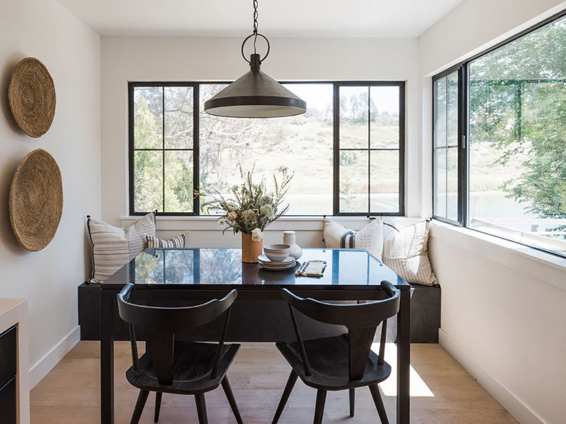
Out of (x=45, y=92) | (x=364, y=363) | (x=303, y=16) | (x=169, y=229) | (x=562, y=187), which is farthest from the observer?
(x=169, y=229)

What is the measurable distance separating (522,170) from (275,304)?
5.94 ft

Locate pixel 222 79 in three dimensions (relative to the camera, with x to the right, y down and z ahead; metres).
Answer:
(-0.53, -1.17, 4.10)

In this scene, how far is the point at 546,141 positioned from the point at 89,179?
10.8ft

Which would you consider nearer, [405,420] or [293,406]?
[405,420]

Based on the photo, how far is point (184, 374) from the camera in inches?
79.3

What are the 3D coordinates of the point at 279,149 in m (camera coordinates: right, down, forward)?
(-0.04, -0.57, 4.25)

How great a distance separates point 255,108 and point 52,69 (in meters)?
1.52

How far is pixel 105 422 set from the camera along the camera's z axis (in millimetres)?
2226

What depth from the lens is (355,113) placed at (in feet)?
13.8

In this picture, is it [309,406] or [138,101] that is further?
[138,101]

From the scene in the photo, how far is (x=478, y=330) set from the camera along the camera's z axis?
3.08 meters

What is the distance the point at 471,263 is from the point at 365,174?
1.39 meters

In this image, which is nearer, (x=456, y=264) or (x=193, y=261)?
(x=193, y=261)

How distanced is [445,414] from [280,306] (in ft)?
4.12

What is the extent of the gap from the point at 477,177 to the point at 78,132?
2981 mm

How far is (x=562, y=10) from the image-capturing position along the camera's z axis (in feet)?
7.49

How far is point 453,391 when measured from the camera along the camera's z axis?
2906 mm

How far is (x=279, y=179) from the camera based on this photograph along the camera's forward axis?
4215 mm

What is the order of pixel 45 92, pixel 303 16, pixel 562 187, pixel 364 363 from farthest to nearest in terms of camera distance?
pixel 303 16 → pixel 45 92 → pixel 562 187 → pixel 364 363

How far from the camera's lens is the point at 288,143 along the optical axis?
4250 millimetres

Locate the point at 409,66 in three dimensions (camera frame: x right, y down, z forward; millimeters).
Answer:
(1118, -1289, 4116)

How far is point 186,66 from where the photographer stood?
4085mm
